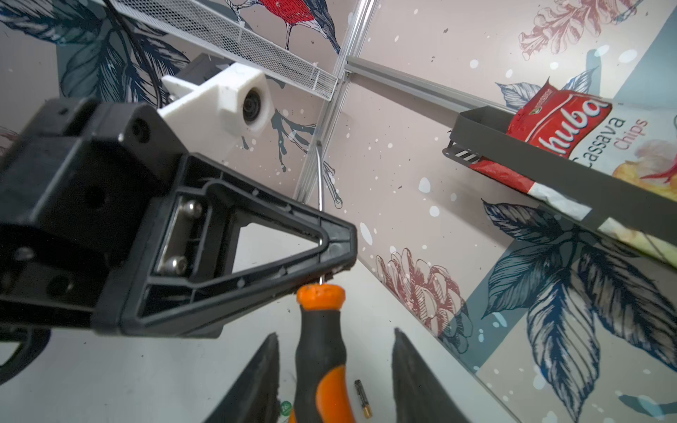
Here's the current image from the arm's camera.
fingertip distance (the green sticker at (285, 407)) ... 25.9 centimeters
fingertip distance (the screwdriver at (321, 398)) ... 2.1 centimeters
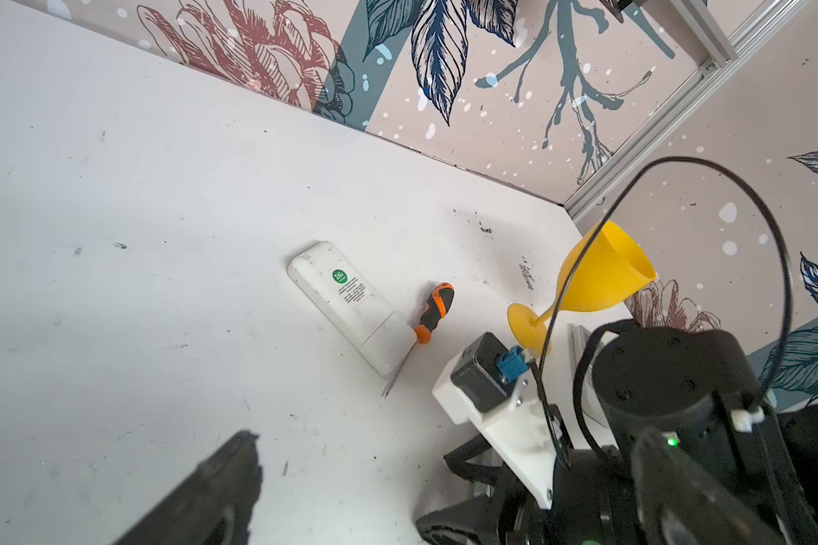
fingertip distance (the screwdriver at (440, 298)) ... 33.6 centimeters
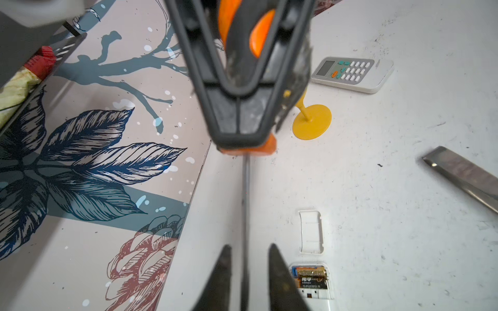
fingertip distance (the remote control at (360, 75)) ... 33.0 centimeters
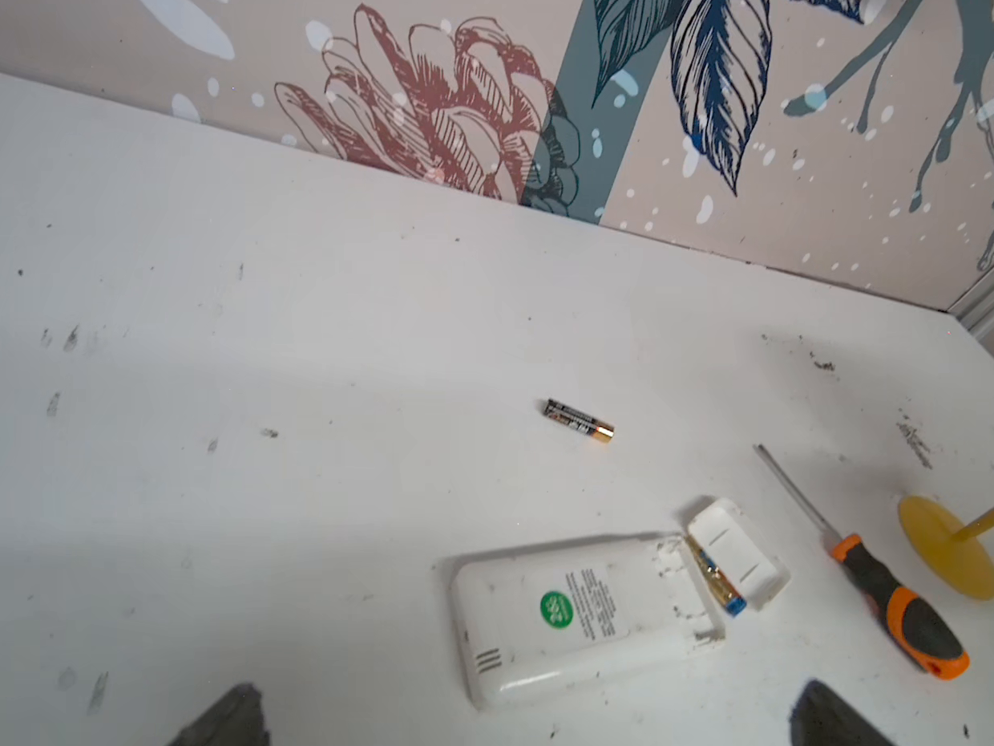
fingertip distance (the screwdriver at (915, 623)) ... 30.2 centimeters
